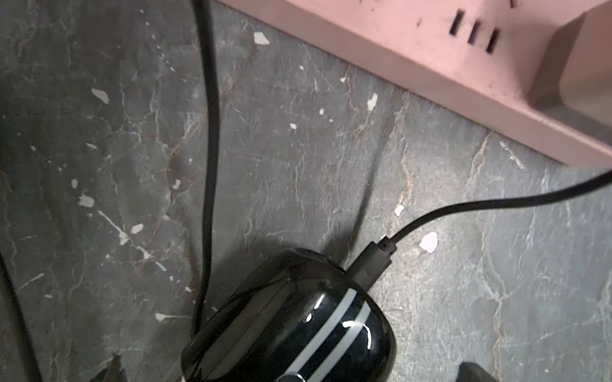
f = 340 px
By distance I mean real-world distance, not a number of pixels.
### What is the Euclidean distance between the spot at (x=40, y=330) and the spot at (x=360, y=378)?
11.5 cm

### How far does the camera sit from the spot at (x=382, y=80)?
13.1 cm

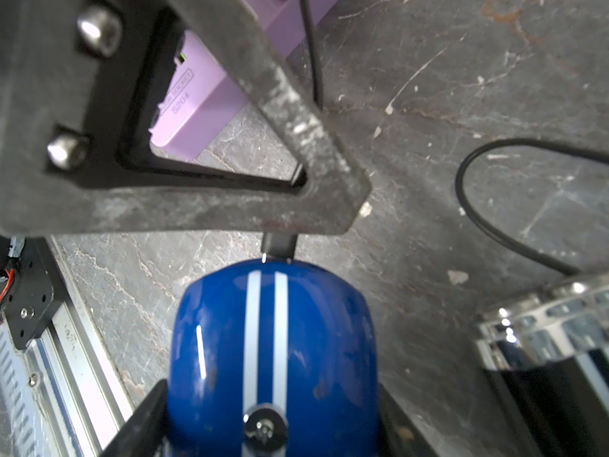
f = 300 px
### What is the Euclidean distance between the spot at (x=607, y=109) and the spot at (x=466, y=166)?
5.2 cm

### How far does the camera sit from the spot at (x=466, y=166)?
14.8 cm

